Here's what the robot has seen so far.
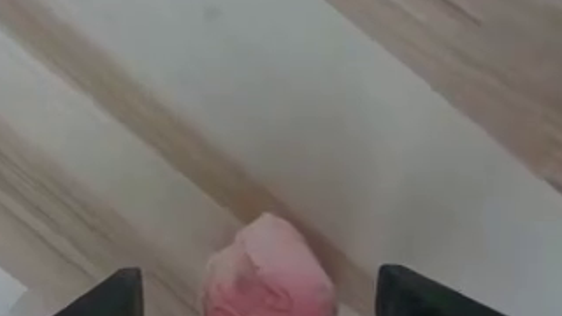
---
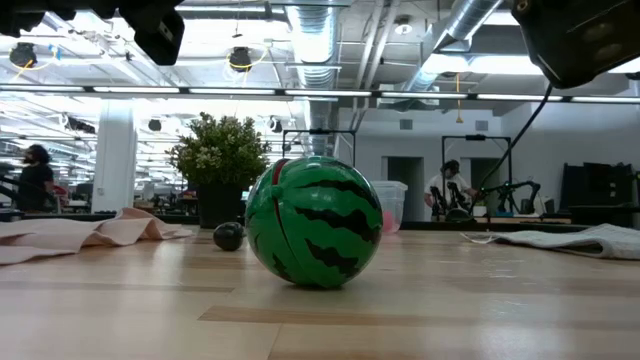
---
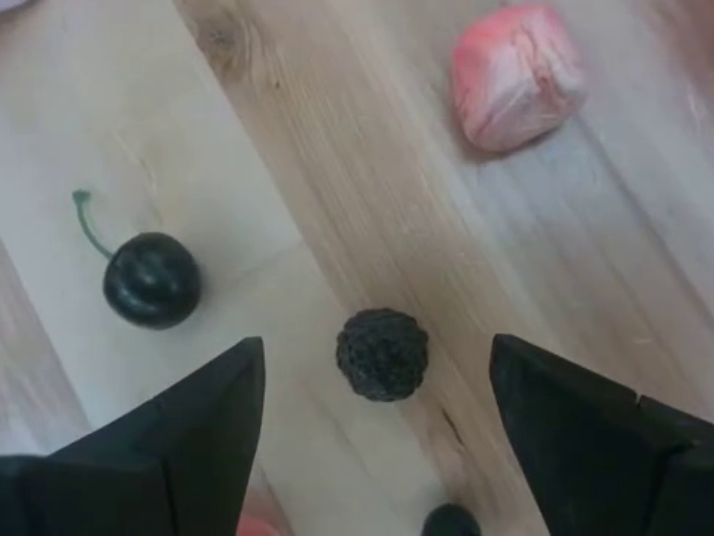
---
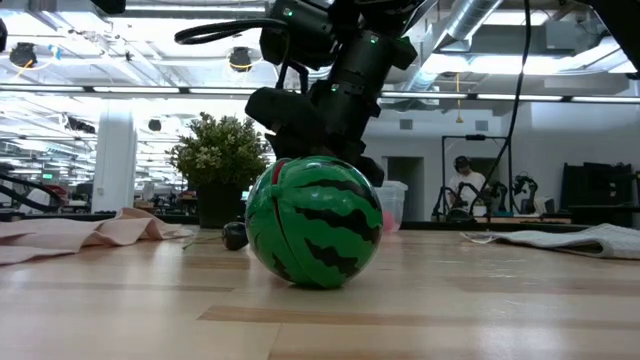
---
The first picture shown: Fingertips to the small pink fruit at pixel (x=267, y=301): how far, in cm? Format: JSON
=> {"result_cm": 0.5}
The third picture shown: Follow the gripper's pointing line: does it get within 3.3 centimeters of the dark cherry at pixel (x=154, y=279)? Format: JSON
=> {"result": false}
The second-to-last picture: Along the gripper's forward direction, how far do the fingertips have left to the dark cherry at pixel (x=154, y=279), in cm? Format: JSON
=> {"result_cm": 1.9}
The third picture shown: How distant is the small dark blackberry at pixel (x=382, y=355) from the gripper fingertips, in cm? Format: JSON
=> {"result_cm": 0.9}
